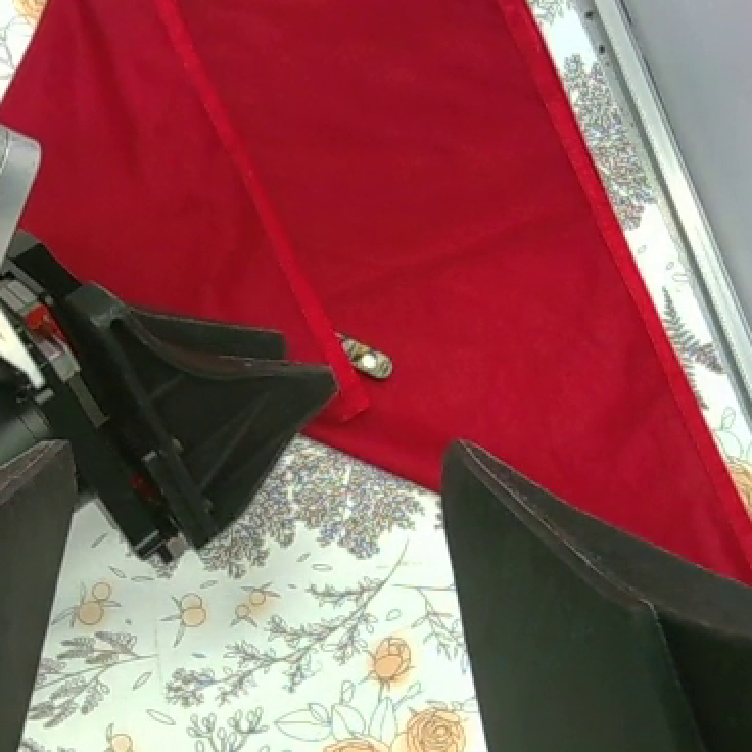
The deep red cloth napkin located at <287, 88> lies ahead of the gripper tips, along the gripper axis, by 272 millimetres.
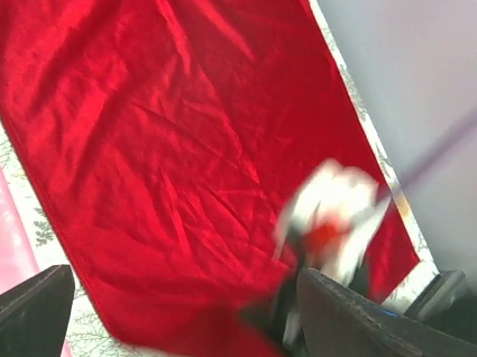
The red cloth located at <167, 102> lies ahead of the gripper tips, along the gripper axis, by 315 millimetres.
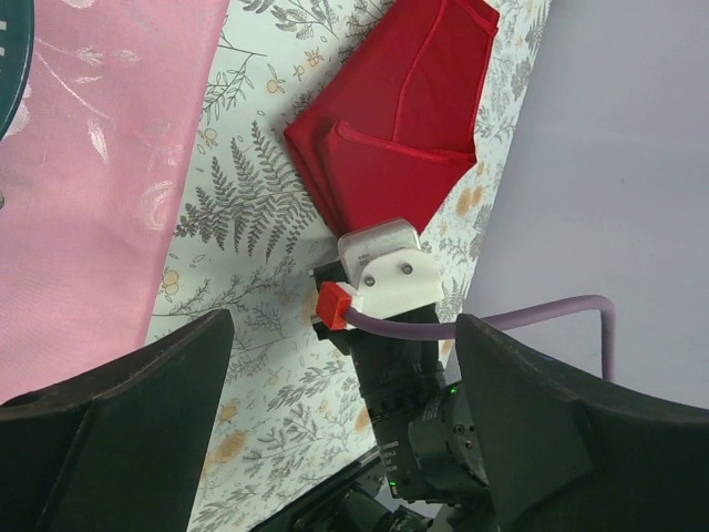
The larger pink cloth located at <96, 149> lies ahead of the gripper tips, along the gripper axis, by 96 millimetres.
